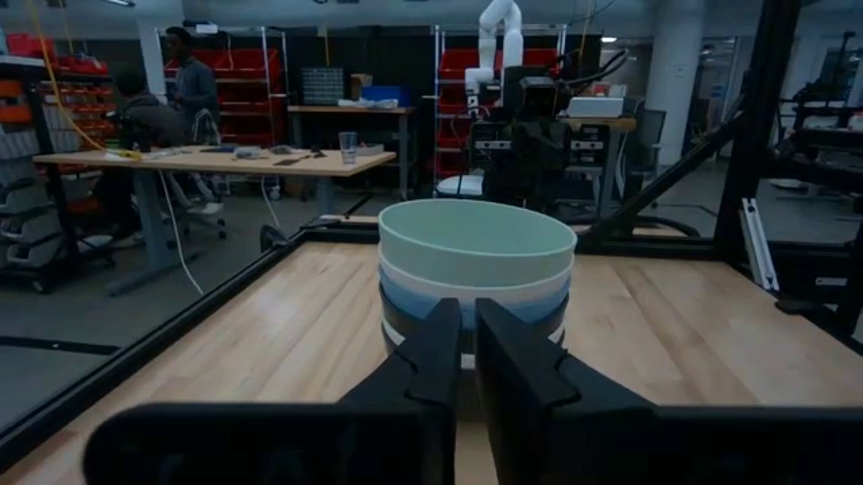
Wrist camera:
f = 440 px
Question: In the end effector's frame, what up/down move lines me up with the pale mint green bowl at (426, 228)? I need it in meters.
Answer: down: 0.062

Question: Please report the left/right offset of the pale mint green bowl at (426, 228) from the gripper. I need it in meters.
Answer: left: 0.018

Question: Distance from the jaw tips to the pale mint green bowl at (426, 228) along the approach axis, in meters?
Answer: 0.276

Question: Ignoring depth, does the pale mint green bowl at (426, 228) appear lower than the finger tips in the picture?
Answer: no

